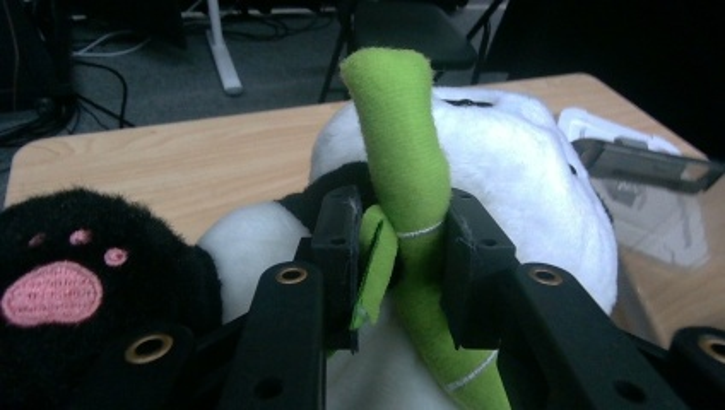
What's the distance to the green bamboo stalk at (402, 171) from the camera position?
8.3 cm
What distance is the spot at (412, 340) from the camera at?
9.8 cm
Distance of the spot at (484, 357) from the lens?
9.0 cm
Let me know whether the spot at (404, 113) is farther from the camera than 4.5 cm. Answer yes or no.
yes
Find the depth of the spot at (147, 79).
149.8 cm
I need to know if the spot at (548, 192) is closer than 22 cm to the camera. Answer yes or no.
yes
